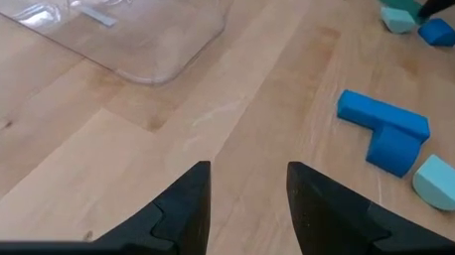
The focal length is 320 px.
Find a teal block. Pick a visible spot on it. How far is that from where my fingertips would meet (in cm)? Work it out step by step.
Where the fingertips would meet: pixel (247, 181), depth ≈ 11.0 cm
Teal block: pixel (445, 189), depth ≈ 22.5 cm
Ahead = object depth - fingertip depth = 22.5 - 11.0 = 11.5 cm
Right of the fingertips ≈ 15.1 cm
Down from the fingertips ≈ 2.6 cm
Total distance = √(ahead² + right² + down²) = √(11.5² + 15.1² + 2.6²) = 19.2 cm
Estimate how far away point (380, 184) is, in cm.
24.1
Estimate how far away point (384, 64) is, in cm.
35.0
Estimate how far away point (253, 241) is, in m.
0.195
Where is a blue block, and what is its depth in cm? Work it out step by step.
Position in the image: (366, 111)
Opposite edges: (338, 102), (429, 132)
Size in the image = √((429 - 338)² + (132 - 102)²) = 96 px
Actual size ≈ 7.8 cm
Distance from the camera = focal length · actual size / size in the image = 320 · 7.8 / 96 = 26.0 cm
